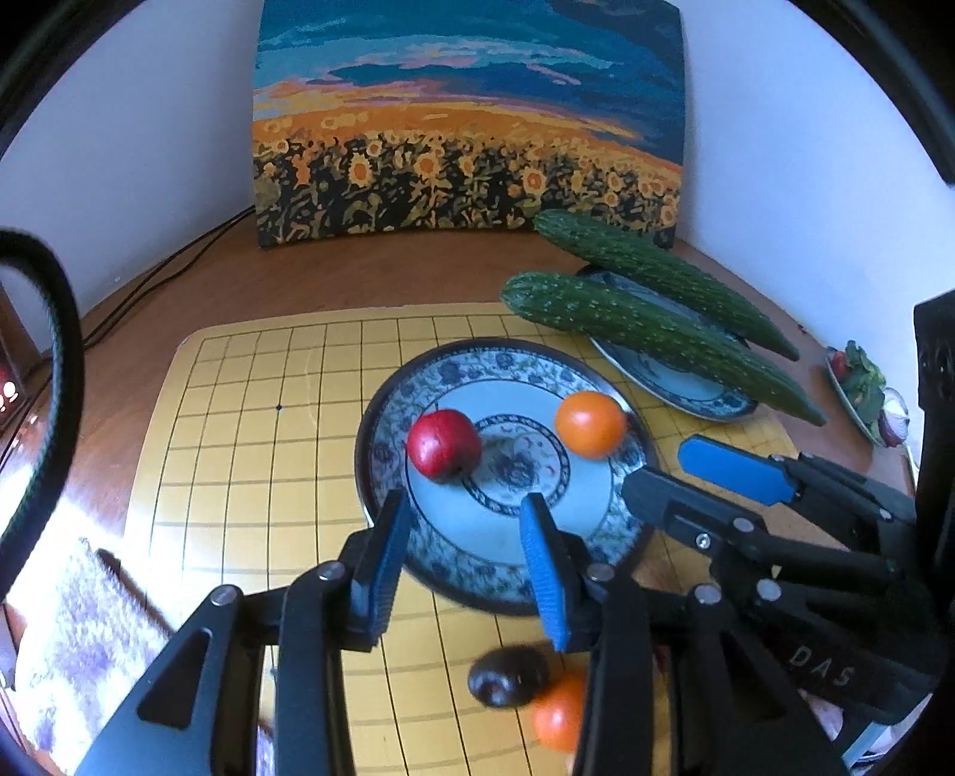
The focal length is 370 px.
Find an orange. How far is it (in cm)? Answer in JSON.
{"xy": [590, 424], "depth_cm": 15.7}
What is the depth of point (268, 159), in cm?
24.2
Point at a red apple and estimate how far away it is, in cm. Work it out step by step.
Position in the image: (443, 443)
Edges: (425, 414), (462, 477)
Span in the image = √((462 − 425)² + (477 − 414)²) = 73 px
Real span ≈ 3.1 cm
Distance from the camera = focal length × real span ÷ span in the image = 370 × 3.1 ÷ 73 = 15.7 cm
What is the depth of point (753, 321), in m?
0.227
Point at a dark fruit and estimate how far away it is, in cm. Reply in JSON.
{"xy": [508, 676], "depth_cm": 9.8}
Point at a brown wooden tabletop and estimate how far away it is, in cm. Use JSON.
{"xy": [370, 280], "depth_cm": 26.7}
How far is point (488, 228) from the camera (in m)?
0.339
